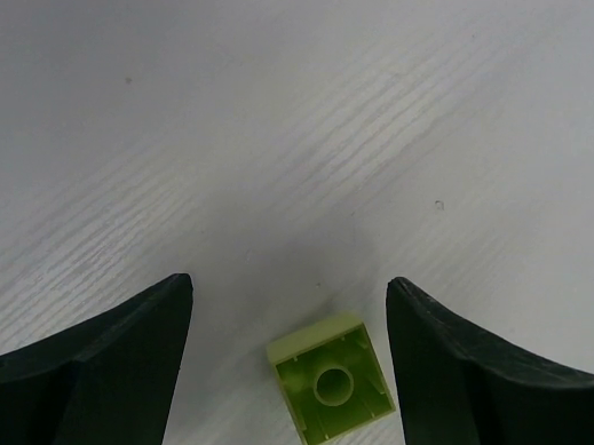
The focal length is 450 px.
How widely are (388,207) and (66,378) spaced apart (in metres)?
0.114

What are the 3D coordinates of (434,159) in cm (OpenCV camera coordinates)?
(4.9, -2.2, 15.9)

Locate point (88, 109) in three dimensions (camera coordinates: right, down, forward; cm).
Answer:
(-6.5, -3.5, 14.1)

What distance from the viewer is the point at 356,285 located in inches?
6.13

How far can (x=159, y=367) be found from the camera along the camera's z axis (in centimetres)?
11.8

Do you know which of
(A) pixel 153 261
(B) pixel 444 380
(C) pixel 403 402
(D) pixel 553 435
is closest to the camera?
(D) pixel 553 435

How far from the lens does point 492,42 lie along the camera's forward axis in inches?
6.36

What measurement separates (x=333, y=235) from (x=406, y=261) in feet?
0.093

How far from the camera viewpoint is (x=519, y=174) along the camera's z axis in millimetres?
164

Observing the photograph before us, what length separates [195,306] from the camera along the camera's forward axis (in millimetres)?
147

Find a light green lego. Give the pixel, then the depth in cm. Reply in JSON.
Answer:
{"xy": [332, 382], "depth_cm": 13.8}

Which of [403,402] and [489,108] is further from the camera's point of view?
[489,108]

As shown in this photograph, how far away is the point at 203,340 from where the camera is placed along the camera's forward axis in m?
0.148

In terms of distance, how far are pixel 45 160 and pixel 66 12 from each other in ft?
0.152

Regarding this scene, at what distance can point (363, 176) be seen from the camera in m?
0.155

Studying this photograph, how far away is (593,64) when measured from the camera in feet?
0.552

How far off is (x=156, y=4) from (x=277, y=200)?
0.241 feet

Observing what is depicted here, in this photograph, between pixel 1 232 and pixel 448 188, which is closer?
pixel 1 232
